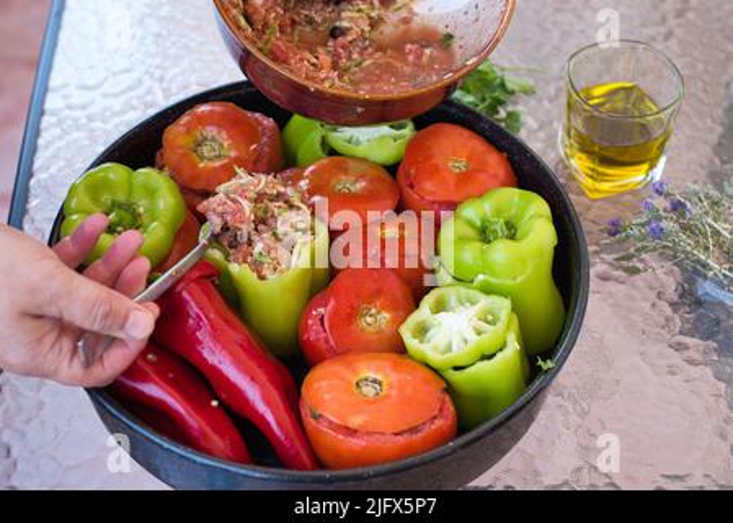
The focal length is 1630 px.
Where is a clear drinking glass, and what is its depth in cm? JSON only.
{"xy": [619, 116], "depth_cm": 112.2}
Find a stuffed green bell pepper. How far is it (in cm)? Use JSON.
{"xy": [268, 255], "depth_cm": 103.2}
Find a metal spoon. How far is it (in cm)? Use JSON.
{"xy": [149, 295], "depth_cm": 98.8}
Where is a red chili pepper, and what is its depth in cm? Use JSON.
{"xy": [234, 363], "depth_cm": 99.8}
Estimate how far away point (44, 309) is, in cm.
92.3
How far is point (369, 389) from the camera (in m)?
0.967
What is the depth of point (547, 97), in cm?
125.7
